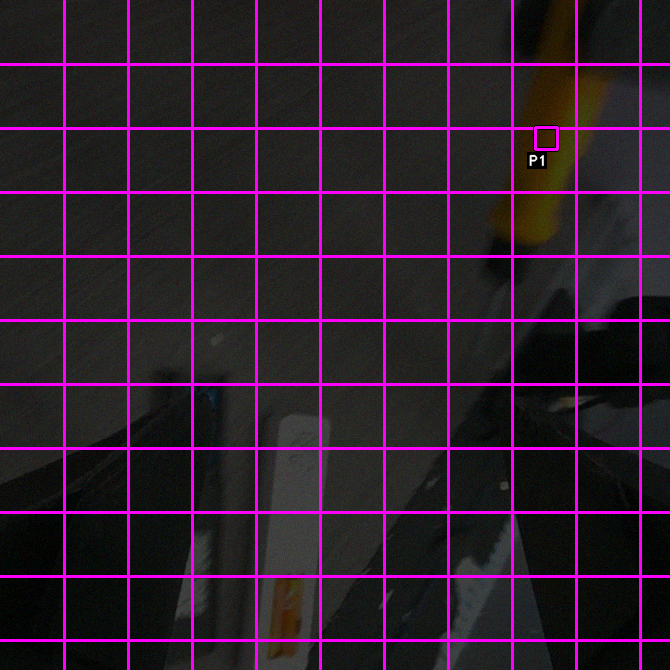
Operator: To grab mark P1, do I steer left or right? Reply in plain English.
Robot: Pretty sure it's right.
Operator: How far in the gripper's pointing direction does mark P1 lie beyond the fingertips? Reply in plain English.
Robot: Roughly 4.2 cm.
